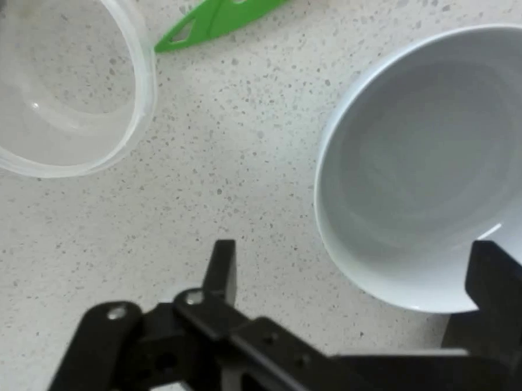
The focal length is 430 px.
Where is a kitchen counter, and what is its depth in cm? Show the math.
Position in the image: (154, 222)
Opposite edges: (234, 34), (286, 326)
Apparent size = sqrt((286 - 234)^2 + (326 - 34)^2) = 297 px
True size: about 23.5 cm
Depth = focal length * true size / apparent size = 430 * 23.5 / 297 = 34.0 cm
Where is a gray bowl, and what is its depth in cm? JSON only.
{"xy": [436, 146], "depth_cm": 30.6}
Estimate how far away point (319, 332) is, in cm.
37.1
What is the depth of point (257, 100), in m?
0.292
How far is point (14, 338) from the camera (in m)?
0.379
